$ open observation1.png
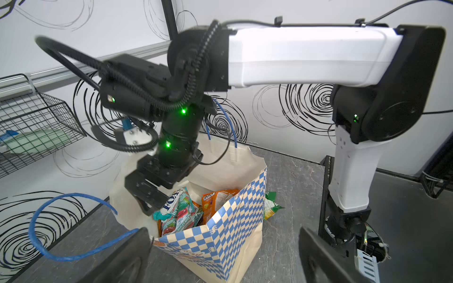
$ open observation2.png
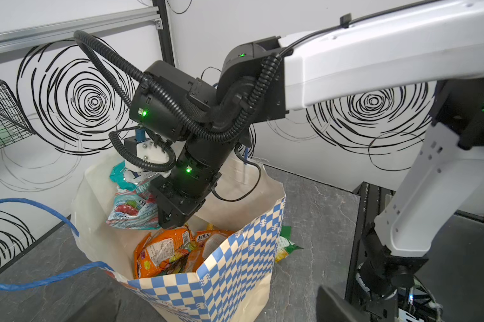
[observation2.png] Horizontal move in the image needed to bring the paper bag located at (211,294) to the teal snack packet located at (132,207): left.
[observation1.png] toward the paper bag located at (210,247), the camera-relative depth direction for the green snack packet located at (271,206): closer
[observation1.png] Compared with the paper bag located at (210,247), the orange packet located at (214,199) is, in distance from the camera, farther.
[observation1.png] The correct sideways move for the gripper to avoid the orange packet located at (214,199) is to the right.
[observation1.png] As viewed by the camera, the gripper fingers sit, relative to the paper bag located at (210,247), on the right.
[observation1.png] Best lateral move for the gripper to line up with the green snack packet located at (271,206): right.
